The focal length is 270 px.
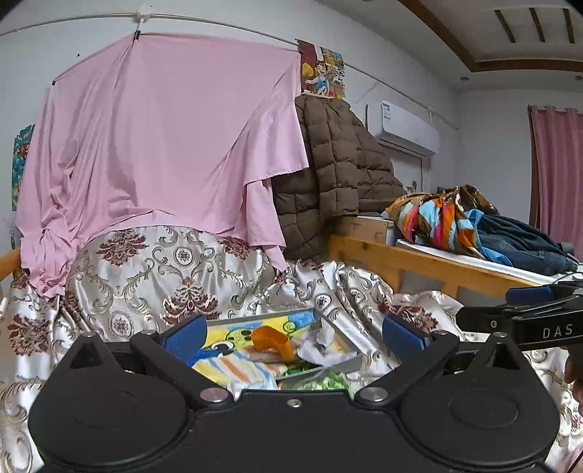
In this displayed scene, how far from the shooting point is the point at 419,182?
206.1 cm

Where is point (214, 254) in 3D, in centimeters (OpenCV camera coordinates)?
(-22.7, 0.7, 74.5)

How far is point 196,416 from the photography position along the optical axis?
0.168ft

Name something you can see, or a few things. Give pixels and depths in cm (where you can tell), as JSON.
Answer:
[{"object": "colourful cloth", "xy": [434, 218], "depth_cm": 66.3}, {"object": "pink sheet", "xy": [164, 146], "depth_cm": 95.6}, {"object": "striped cloth", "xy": [237, 368], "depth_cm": 44.6}, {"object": "crumpled grey cloth", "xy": [317, 344], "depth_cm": 48.2}, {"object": "brown quilted jacket", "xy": [339, 175], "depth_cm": 85.0}, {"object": "orange band", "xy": [273, 340]}]

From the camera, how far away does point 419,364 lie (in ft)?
0.236

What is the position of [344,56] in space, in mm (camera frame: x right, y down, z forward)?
(320, -1280, 1434)

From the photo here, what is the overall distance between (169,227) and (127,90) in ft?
2.151

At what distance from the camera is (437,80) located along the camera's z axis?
2.103 meters

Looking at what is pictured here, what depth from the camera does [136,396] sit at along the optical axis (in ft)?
0.170

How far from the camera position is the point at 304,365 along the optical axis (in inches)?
18.64

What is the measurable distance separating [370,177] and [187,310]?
794 millimetres

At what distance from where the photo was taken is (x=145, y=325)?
53.6cm

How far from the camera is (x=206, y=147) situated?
3.449ft

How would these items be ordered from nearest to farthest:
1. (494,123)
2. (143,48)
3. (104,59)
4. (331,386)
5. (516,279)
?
(331,386), (516,279), (104,59), (143,48), (494,123)

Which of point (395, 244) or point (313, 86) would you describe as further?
point (313, 86)

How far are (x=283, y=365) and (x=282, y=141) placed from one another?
2.464ft

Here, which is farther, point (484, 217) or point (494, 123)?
point (494, 123)

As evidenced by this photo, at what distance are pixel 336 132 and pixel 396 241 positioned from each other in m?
0.426
